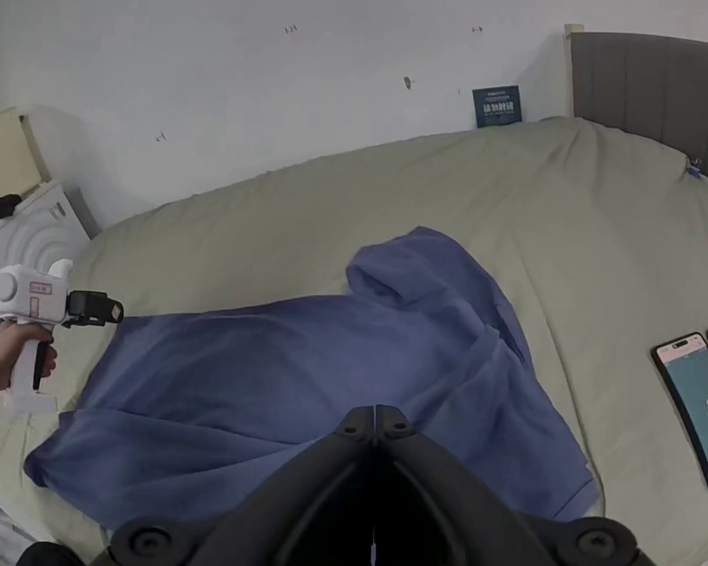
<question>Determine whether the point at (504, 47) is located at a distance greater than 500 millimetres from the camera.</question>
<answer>yes</answer>
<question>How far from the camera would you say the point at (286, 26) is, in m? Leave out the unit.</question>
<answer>0.856</answer>
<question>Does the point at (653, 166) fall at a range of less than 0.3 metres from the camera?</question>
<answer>no</answer>
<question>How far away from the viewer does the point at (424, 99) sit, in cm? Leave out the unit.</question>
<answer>99.6</answer>
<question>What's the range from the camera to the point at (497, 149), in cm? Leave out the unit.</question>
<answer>71.7</answer>
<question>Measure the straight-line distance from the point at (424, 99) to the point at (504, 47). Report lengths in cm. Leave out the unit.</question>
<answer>35.4</answer>
